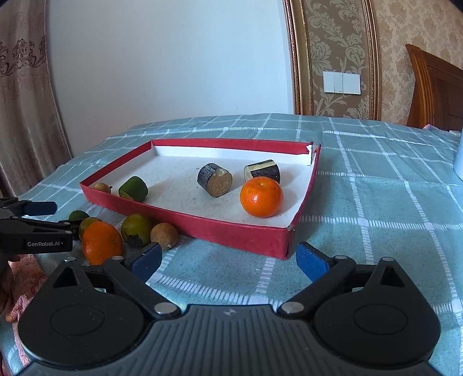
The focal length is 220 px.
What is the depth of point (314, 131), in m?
0.457
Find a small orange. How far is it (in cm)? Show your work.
Pixel: (261, 195)
Edges: (240, 197), (283, 197)
Apparent size = 283 - 240 = 43 px
Physical size: about 4.4 cm
Distance = focal length * physical size / apparent size = 220 * 4.4 / 43 = 22.5 cm
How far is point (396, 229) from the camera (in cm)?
17.5
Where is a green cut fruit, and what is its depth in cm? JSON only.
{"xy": [134, 189], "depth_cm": 25.7}
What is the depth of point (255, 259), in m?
0.179
